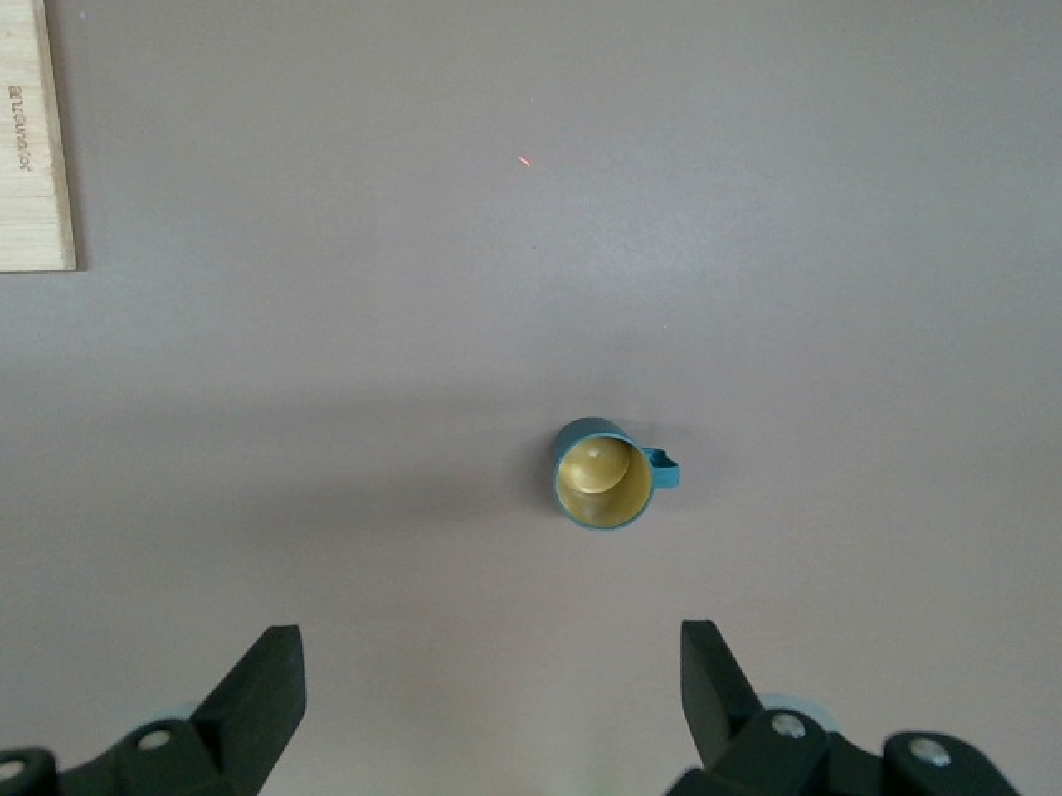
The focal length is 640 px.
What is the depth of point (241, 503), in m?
0.620
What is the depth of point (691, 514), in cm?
62.0
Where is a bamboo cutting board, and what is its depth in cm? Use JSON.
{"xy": [35, 199], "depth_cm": 56.7}
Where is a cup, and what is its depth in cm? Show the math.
Location: (606, 480)
Edge pixels: (553, 450), (649, 503)
Size in the image = sqrt((649 - 553)^2 + (503 - 450)^2) = 110 px
Actual size: about 9.9 cm
Depth = focal length * actual size / size in the image = 640 * 9.9 / 110 = 57.6 cm
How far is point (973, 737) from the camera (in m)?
0.653
